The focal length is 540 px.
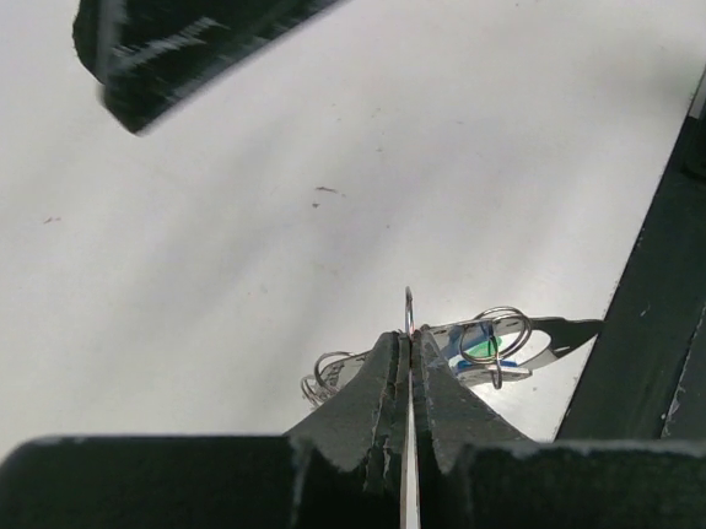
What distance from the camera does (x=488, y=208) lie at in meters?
0.409

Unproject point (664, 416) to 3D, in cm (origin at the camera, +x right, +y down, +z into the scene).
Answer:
(20.9, 10.2, 33.1)

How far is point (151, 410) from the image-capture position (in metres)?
0.370

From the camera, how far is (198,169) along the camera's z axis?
449 millimetres

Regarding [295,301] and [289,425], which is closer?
[289,425]

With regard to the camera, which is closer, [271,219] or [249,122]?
[271,219]

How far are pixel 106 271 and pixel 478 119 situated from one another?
12.46 inches

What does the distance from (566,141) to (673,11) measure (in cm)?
19.8

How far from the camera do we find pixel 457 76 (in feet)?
1.533

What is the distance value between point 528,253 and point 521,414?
0.120m

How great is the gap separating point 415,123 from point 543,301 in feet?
0.606

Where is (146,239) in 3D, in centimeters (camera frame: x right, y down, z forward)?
(-15.5, -1.8, 42.6)

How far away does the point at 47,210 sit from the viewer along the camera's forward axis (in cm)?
44.7

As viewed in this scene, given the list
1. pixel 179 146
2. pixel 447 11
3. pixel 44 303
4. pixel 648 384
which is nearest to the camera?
pixel 648 384

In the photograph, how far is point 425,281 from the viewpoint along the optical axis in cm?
38.8

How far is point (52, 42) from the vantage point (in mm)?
525

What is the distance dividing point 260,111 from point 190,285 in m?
0.164

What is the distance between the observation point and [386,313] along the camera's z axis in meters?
0.381

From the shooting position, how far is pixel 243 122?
1.529 ft

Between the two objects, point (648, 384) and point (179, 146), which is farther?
point (179, 146)

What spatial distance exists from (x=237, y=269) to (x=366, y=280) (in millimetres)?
96

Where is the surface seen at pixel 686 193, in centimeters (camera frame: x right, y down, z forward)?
(26.9, -5.8, 40.0)

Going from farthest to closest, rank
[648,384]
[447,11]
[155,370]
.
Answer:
[447,11] > [155,370] > [648,384]
